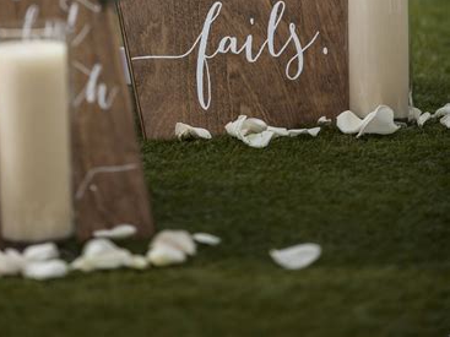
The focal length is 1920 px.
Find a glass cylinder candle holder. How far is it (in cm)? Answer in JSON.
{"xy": [33, 134], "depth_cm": 224.0}
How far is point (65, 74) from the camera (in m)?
2.260
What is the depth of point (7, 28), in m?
2.267
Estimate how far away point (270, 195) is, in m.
2.451
